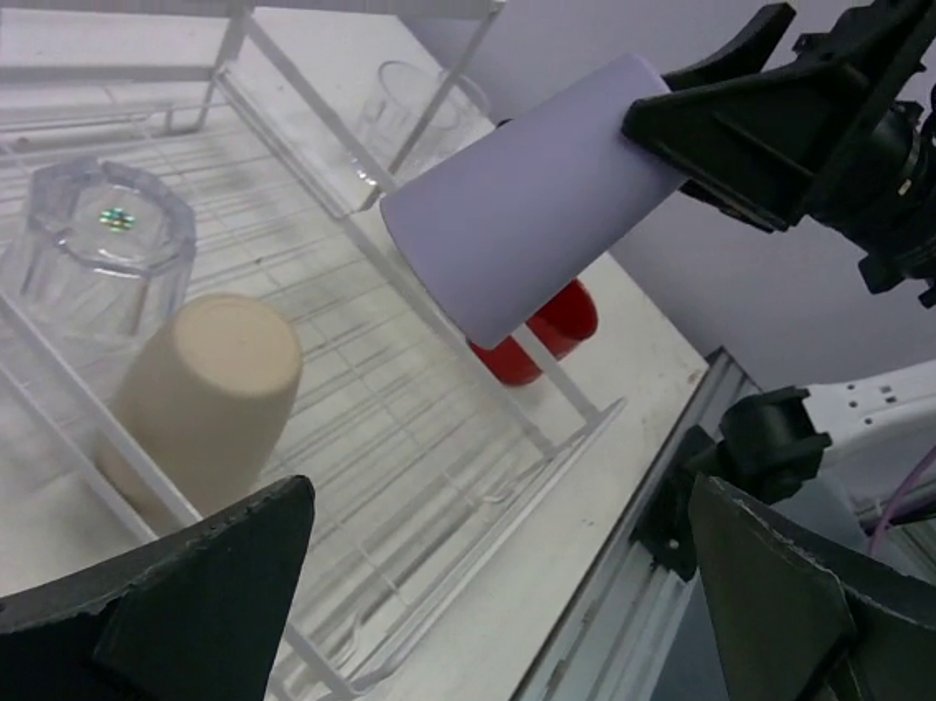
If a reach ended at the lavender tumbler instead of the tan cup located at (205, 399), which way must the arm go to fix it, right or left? left
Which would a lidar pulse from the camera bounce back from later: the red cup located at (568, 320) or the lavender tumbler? the red cup
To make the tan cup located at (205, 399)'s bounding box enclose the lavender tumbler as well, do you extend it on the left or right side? right
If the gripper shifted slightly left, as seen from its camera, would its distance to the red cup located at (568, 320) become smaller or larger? larger
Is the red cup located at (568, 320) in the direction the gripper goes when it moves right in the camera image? yes
